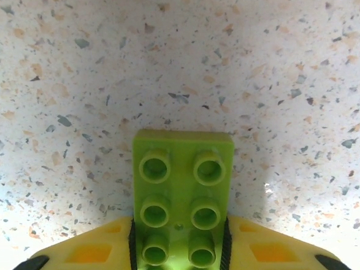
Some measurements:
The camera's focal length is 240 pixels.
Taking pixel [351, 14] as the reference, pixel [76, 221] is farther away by 23 millimeters.
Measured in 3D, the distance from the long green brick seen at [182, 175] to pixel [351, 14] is 69 millimeters.
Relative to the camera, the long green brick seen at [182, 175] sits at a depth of 78 millimeters.
